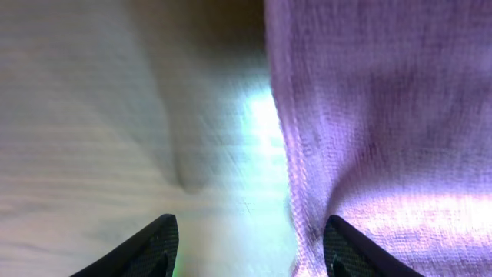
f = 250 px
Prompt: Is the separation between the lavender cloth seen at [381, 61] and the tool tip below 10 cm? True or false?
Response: true

